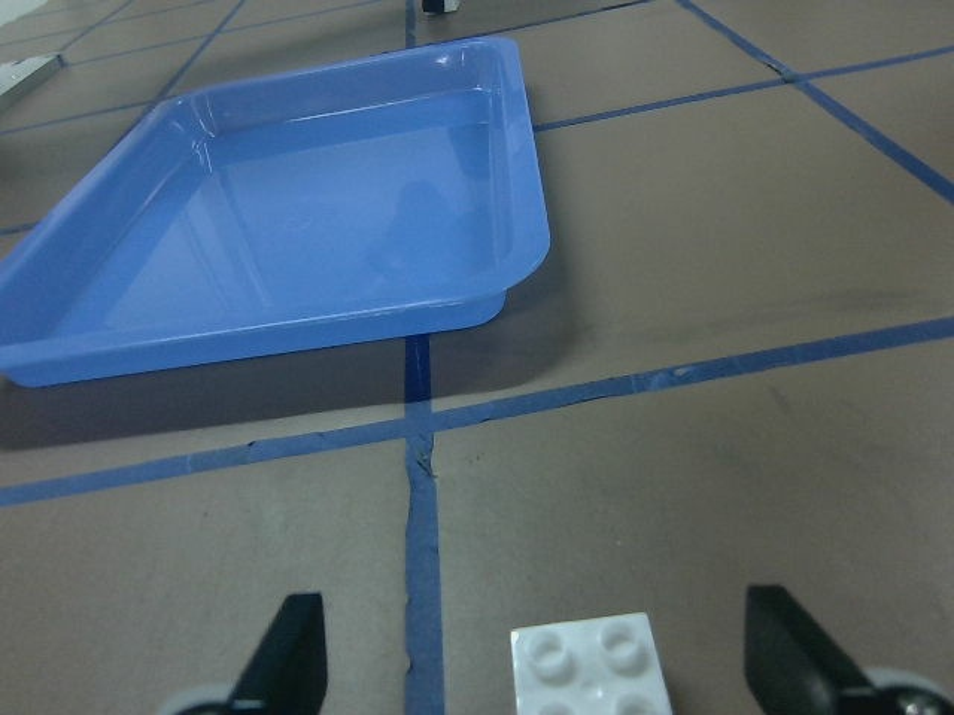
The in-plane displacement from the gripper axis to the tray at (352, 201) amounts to 0.09 m to the left and 0.12 m up.
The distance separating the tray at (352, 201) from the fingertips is 0.29 m.
